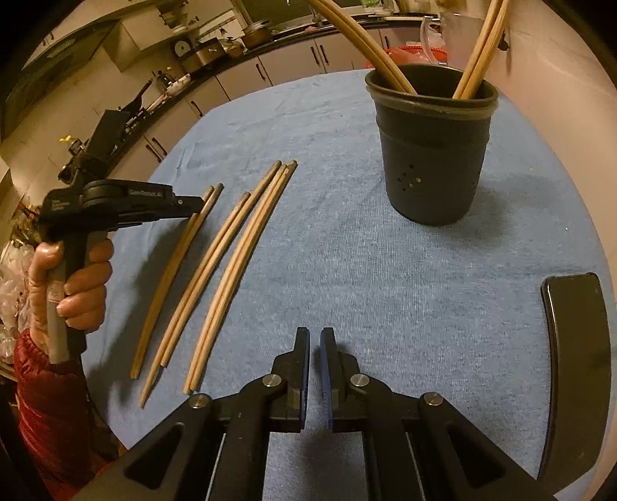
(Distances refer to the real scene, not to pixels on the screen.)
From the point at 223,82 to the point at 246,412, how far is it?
6.009 feet

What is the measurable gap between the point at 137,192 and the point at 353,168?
196mm

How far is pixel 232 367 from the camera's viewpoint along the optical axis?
153mm

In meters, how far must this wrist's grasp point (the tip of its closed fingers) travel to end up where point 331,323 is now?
0.02

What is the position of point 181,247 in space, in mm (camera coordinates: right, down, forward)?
(-138, -26, 225)

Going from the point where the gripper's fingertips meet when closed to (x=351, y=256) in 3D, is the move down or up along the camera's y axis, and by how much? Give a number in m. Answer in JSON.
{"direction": "up", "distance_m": 0.048}

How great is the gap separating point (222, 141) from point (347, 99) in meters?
0.22

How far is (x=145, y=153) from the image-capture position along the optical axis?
843mm

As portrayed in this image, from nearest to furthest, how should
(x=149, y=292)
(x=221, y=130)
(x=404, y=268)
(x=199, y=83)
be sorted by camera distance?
(x=404, y=268) < (x=149, y=292) < (x=221, y=130) < (x=199, y=83)

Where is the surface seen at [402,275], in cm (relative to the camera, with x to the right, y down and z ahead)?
(6.0, 0.2, 14.8)

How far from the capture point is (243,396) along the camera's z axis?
0.07 metres

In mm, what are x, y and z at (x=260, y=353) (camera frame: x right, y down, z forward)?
(-34, 55, 152)

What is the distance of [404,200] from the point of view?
15.3 cm

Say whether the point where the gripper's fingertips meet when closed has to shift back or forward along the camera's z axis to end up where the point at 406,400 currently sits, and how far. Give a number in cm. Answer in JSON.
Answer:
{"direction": "back", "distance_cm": 5.8}

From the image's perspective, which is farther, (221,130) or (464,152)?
(221,130)

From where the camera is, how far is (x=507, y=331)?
107 millimetres

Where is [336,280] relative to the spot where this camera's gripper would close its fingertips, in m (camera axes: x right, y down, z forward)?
(0.016, -0.031, 0.032)

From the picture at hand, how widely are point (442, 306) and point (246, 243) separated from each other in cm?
15.8

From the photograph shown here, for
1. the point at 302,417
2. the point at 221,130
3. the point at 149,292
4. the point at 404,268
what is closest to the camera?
the point at 302,417

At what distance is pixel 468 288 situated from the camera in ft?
0.42

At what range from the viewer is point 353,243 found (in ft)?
0.56

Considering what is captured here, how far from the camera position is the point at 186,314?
0.603 ft

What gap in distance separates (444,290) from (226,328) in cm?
15.6

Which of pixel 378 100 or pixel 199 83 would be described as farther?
pixel 199 83

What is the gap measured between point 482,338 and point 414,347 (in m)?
0.04

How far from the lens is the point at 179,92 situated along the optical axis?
935 mm

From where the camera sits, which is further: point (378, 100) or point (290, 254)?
point (290, 254)
